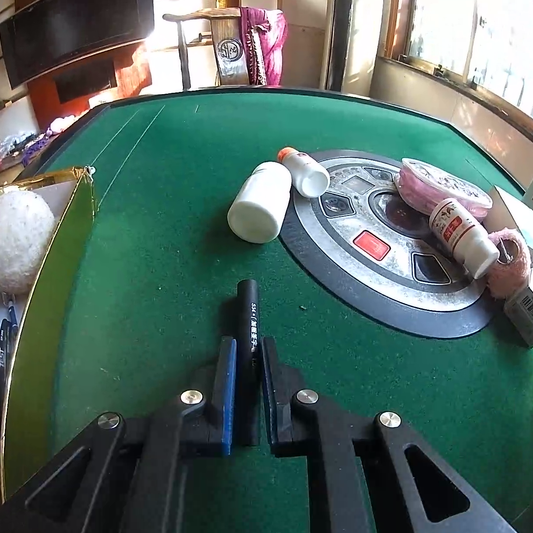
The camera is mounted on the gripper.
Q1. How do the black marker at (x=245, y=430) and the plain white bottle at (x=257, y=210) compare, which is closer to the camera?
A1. the black marker

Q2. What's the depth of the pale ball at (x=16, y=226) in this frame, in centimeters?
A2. 11.2 centimeters

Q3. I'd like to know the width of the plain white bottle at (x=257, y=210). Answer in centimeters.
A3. 3.1 centimeters

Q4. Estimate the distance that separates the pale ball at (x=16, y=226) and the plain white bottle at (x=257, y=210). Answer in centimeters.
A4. 14.6 centimeters

